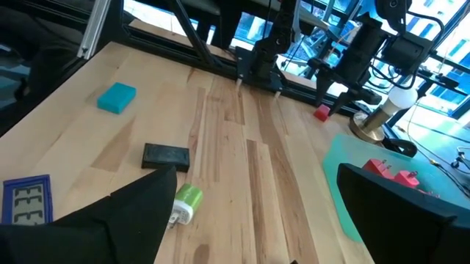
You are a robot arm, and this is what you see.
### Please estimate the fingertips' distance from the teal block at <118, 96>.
13.7 in

